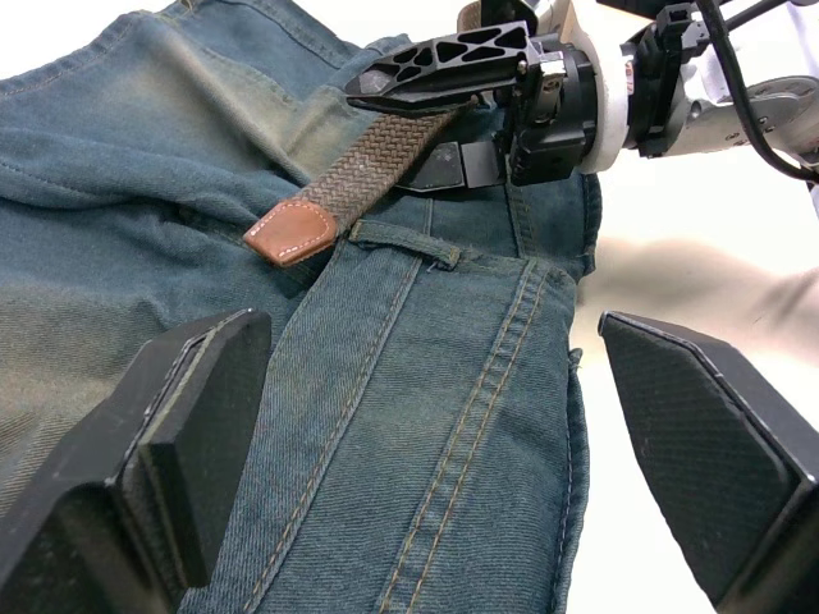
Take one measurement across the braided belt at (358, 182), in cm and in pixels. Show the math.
Real size ≈ 3.1 cm
Edges: (338, 159), (376, 203)
Size in the image = √((376 − 338)² + (203 − 159)²) = 58 px
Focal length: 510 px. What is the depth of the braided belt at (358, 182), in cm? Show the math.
Depth = focal length × real size ÷ size in the image = 510 × 3.1 ÷ 58 = 27.3 cm
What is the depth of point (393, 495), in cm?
20.2
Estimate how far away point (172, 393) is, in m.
0.065
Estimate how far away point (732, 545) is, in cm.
6.5
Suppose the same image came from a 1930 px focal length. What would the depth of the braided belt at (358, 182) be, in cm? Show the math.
Depth = focal length × real size ÷ size in the image = 1930 × 3.1 ÷ 58 = 103.2 cm
